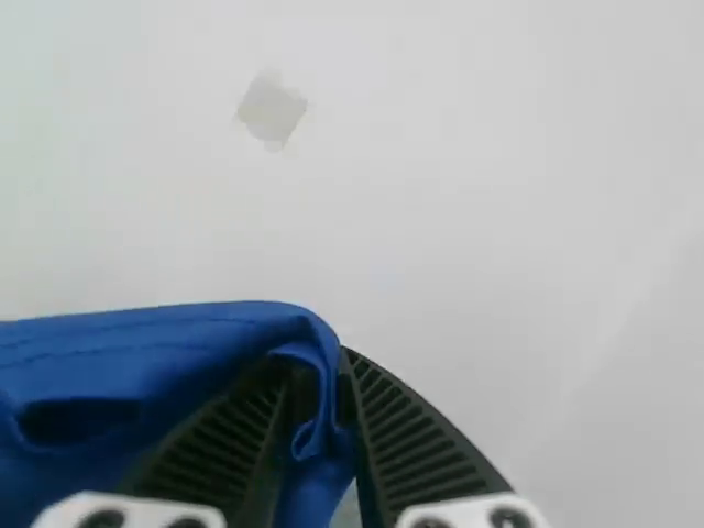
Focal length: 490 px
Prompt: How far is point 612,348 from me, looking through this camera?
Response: Approx. 66.0 cm

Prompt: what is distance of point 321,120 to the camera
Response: Approx. 53.6 cm

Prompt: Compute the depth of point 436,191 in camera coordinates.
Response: Approx. 57.9 cm

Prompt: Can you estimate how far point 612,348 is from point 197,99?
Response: Approx. 59.2 cm

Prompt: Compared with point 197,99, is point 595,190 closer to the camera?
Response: No

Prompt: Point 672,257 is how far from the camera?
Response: Approx. 63.7 cm

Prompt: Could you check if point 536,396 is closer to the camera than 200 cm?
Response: Yes

